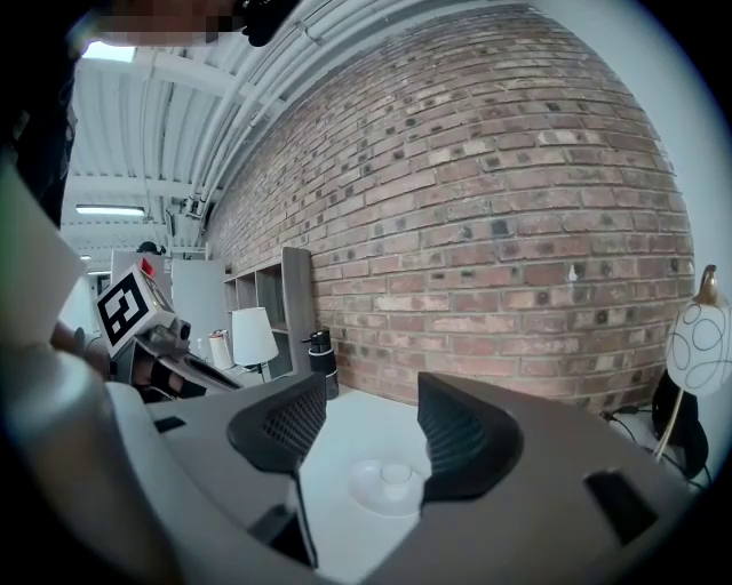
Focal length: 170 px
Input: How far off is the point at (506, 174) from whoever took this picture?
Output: about 31.9 centimeters
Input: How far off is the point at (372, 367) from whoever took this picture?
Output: about 58.5 centimeters
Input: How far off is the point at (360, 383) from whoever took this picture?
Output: about 62.1 centimeters
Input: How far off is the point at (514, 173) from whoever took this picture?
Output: about 30.7 centimeters
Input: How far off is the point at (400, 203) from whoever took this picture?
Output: about 48.6 centimeters
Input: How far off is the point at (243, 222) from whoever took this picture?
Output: about 122.3 centimeters
